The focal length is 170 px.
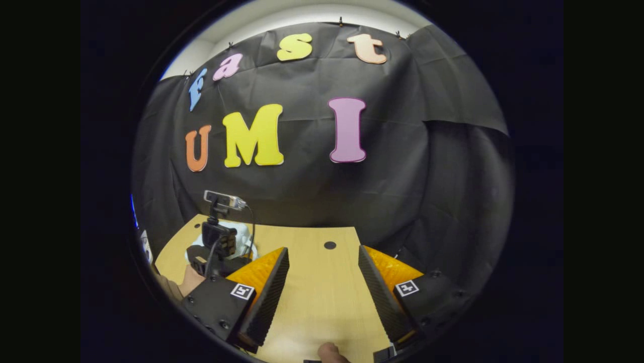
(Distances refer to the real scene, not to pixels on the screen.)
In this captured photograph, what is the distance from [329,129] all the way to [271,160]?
31.1cm

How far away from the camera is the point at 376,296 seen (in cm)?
7.7

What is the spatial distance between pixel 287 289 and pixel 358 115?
82.1 cm

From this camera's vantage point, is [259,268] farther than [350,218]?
No

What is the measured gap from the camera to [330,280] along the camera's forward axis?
0.465m

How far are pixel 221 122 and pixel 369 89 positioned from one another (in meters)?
0.790

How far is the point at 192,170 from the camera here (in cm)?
77.8

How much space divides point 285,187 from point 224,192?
401mm

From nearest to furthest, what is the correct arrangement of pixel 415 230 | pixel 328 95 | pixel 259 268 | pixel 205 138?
pixel 259 268 → pixel 328 95 → pixel 205 138 → pixel 415 230

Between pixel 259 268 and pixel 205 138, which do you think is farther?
pixel 205 138

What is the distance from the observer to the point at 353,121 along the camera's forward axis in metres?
0.630

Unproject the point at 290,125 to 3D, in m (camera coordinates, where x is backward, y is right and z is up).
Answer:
(-0.658, -0.155, 0.304)

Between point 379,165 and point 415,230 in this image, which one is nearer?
point 379,165

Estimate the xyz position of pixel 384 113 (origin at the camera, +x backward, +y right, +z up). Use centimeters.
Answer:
(-64.6, 28.7, 38.4)

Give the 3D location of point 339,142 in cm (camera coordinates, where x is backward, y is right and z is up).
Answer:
(-66.0, 6.7, 20.7)

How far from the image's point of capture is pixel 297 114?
0.644m

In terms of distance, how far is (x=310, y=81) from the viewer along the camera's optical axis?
0.602 m

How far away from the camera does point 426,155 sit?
0.723m

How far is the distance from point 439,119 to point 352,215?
2.428 feet

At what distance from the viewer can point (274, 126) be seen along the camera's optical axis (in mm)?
663

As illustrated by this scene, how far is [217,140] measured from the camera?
0.709 meters

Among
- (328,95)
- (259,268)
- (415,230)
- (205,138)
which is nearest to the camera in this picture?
(259,268)

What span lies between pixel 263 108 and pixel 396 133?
0.659 metres
